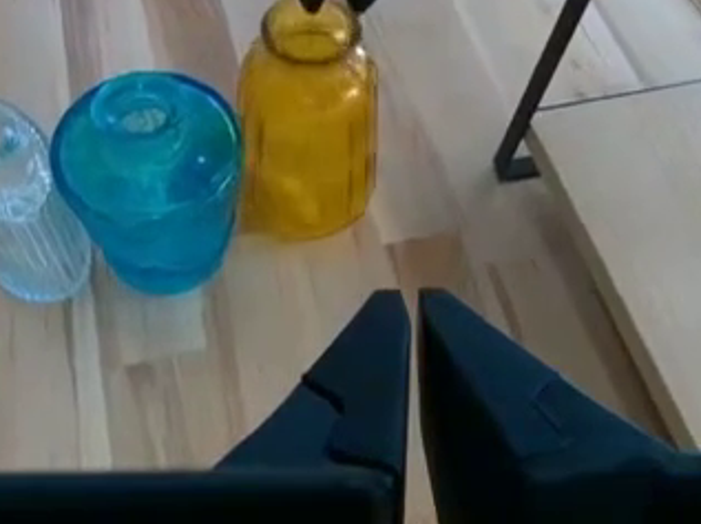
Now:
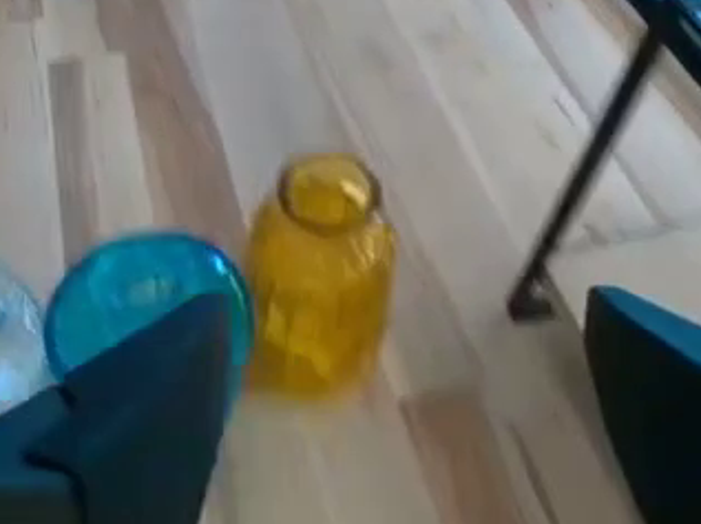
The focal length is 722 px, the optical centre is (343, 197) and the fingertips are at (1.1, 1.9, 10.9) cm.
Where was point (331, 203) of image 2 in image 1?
[314, 39]
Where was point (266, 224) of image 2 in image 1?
[254, 62]
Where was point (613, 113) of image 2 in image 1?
out of view
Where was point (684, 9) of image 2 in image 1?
out of view
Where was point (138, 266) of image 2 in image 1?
[137, 97]
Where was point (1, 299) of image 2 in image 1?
[9, 127]
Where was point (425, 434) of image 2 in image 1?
[409, 273]
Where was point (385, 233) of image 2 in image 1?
[368, 70]
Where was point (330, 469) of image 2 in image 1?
[318, 300]
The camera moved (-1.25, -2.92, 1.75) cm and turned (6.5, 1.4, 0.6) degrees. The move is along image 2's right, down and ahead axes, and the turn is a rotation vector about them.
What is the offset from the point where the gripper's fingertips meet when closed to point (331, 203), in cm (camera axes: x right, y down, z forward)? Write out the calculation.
In image 1: (314, 39)
Lens distortion: small
Corrected for the turn = (314, 39) rotated by (-6.5, -1.4, -0.6) degrees = (296, 123)
Shift in y = 123 - 203 = -80 px
Pixels from centre = 123 - 197 = -74 px
Depth = (focal length * move down - pixels from centre * move ahead) / shift = (722 * (-2.92) - (-74) * 1.75) / (-80) = (-2108.24 - (-129.5)) / (-80) = -1978.74 / (-80) = 24.7 cm
Right of the camera = (x - centre x) * depth / focal length = (331 - 343) * 24.7 / 722 = -0.4 cm
Down from the camera = (y - centre y) * depth / focal length = (203 - 197) * 24.7 / 722 = 0.2 cm
Offset = (right, down, depth) - fingertips = (-0.4, 0.2, 24.7) - (1.1, 1.9, 10.9) = (-1.5, -1.7, 13.8) cm
Is that point where the fingertips would close? no
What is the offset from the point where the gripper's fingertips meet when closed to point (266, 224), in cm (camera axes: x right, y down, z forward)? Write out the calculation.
In image 1: (254, 62)
Lens distortion: small
Corrected for the turn = (254, 62) rotated by (-6.5, -1.4, -0.6) degrees = (236, 146)
Shift in y = 146 - 224 = -78 px
Pixels from centre = 146 - 197 = -51 px
Depth = (focal length * move down - pixels from centre * move ahead) / shift = (722 * (-2.92) - (-51) * 1.75) / (-78) = (-2108.24 - (-89.25)) / (-78) = -2018.99 / (-78) = 25.9 cm
Right of the camera = (x - centre x) * depth / focal length = (266 - 343) * 25.9 / 722 = -2.8 cm
Down from the camera = (y - centre y) * depth / focal length = (224 - 197) * 25.9 / 722 = 1.0 cm
Offset = (right, down, depth) - fingertips = (-2.8, 1.0, 25.9) - (1.1, 1.9, 10.9) = (-3.9, -0.9, 15.0) cm
Is that point where the fingertips would close? no
